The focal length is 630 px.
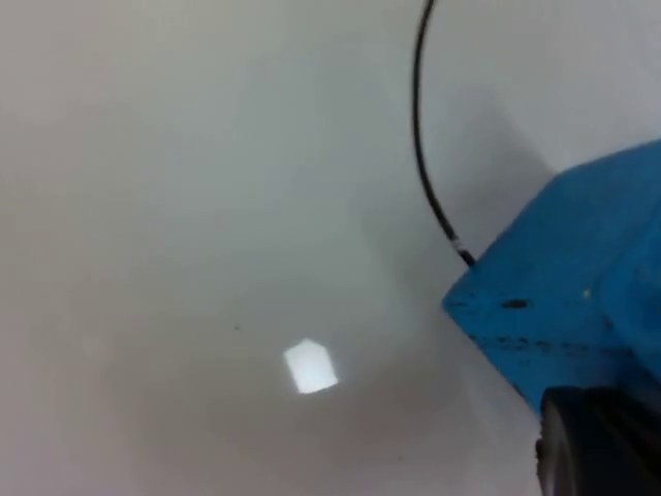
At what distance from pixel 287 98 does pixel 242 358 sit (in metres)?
0.061

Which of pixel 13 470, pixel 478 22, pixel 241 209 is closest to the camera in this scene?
pixel 13 470

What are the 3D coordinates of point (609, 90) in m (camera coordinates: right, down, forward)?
(0.077, -0.047, 0.179)

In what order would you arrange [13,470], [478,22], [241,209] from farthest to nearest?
[478,22] → [241,209] → [13,470]

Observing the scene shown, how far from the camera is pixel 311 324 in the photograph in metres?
0.145

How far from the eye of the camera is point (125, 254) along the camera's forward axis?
134mm

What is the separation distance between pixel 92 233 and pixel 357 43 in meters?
0.077

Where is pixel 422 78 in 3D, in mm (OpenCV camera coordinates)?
(22, -46, 161)

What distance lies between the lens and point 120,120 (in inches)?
5.40

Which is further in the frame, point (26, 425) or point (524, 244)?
point (524, 244)

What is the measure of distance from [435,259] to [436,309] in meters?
0.012

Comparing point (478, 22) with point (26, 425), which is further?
point (478, 22)

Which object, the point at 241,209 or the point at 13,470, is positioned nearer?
the point at 13,470

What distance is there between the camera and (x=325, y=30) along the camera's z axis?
0.155 meters

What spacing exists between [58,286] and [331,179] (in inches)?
2.51

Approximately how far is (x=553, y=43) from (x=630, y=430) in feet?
0.378

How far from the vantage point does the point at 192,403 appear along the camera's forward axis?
0.134 metres

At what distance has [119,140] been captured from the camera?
13.6 centimetres

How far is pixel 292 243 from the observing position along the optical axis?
146 mm

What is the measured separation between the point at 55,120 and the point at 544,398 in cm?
11.2

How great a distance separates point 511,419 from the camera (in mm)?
158

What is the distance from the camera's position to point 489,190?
0.535ft

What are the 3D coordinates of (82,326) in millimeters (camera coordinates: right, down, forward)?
(-51, 14, 130)
